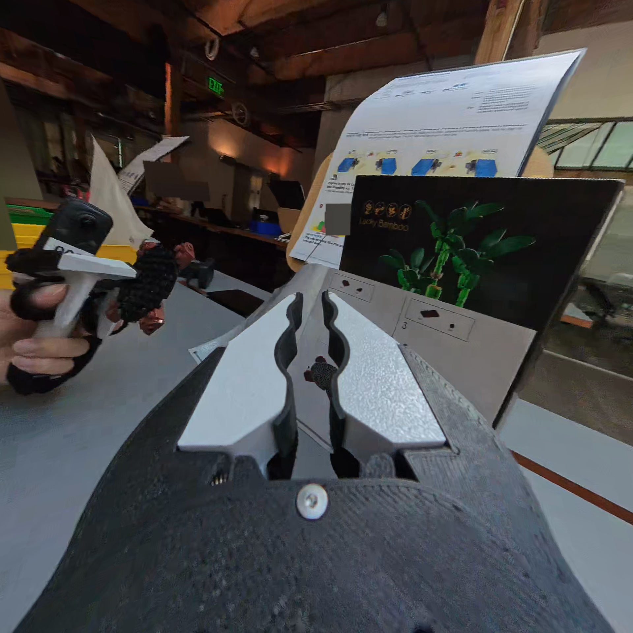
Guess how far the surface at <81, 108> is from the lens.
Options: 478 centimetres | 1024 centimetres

478 centimetres

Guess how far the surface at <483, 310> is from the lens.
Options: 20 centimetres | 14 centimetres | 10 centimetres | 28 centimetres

20 centimetres

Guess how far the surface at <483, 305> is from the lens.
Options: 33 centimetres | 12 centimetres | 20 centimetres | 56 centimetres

20 centimetres

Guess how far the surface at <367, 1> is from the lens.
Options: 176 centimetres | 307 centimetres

307 centimetres

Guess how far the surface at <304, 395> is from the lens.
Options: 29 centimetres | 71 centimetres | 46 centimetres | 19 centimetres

29 centimetres

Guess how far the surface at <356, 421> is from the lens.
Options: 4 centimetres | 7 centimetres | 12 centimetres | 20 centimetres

7 centimetres

